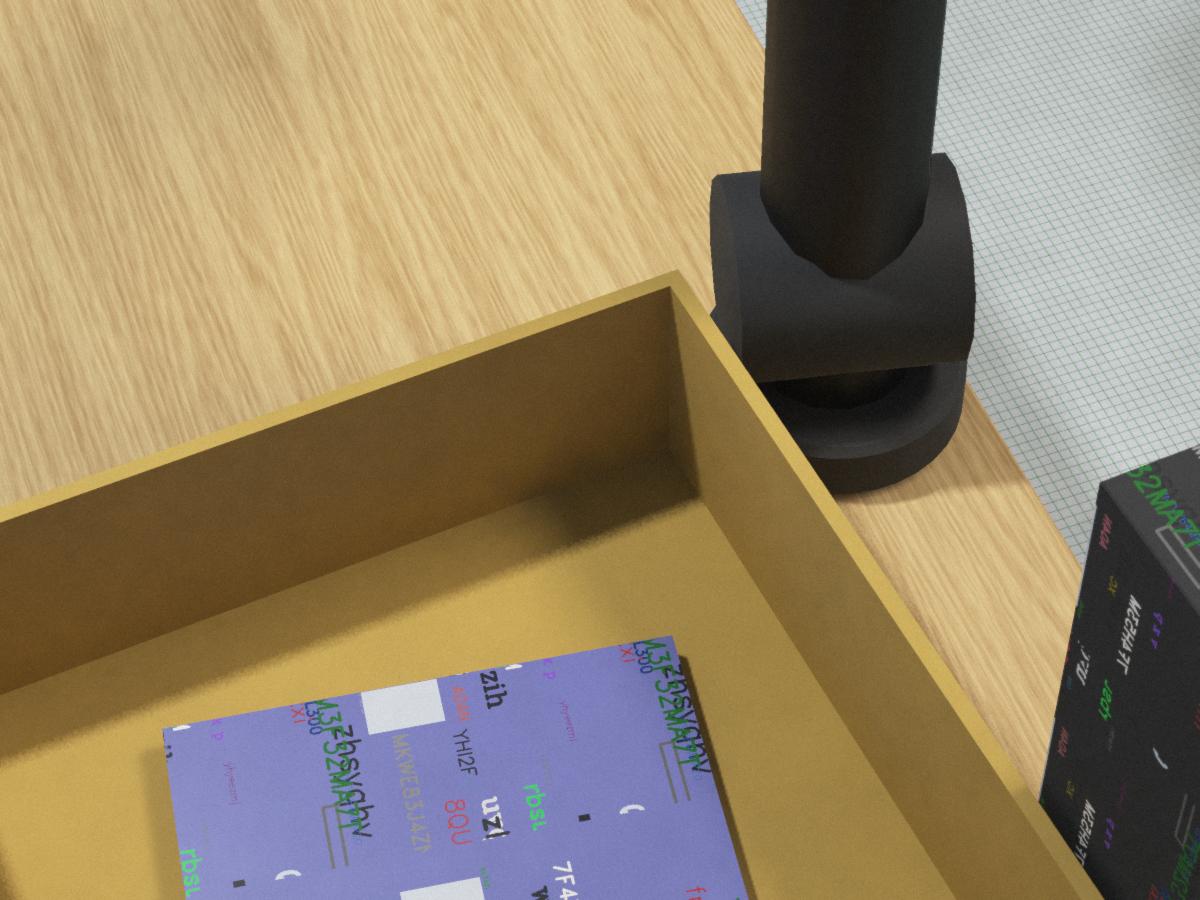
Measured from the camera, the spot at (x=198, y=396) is 4.7 feet away.
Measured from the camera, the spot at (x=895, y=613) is 3.9 feet away.
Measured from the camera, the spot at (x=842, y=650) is 4.1 feet away.
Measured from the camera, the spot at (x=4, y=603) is 4.1 feet away.
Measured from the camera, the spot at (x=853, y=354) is 4.3 feet away.
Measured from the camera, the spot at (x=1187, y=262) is 7.6 feet away.
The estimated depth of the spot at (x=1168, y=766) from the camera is 3.3 feet.
